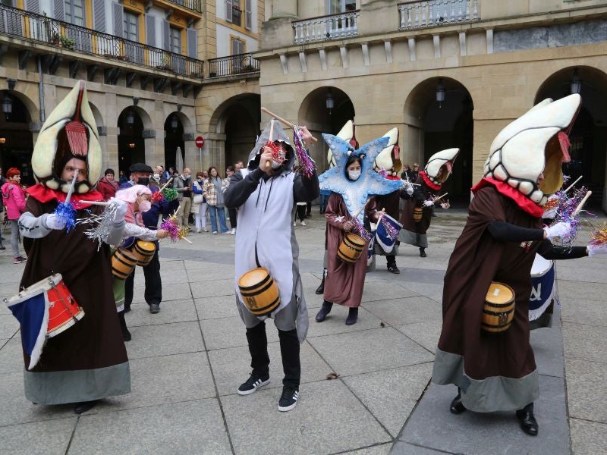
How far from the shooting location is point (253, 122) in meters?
26.8

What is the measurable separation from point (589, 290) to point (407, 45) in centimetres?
1254

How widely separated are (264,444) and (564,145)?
267 cm

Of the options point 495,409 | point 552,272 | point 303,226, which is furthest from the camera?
point 303,226

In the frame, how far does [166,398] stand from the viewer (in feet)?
12.1

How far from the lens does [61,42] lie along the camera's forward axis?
1848 cm

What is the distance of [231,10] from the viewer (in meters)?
26.4

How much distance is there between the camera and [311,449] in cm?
299

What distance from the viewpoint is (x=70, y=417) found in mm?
3465

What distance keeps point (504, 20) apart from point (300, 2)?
26.9ft

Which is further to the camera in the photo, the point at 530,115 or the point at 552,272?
the point at 552,272

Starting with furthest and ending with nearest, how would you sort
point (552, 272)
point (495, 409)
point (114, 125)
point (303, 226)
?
point (114, 125)
point (303, 226)
point (552, 272)
point (495, 409)

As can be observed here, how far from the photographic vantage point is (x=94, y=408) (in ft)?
11.7

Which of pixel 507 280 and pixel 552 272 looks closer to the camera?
pixel 507 280

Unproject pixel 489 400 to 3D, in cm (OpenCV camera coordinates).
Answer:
(117, 109, 307)

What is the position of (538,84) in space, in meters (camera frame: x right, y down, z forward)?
(7.44, -4.53, 15.39)

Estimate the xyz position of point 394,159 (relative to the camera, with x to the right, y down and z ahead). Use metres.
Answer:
(1.60, -1.19, 8.55)

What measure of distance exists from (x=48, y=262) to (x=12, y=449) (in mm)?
1190

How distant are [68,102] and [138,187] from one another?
150 cm

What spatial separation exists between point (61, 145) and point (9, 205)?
801 cm

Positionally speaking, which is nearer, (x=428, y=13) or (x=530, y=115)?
(x=530, y=115)

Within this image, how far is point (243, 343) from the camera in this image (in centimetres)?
481

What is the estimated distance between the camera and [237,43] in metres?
27.0
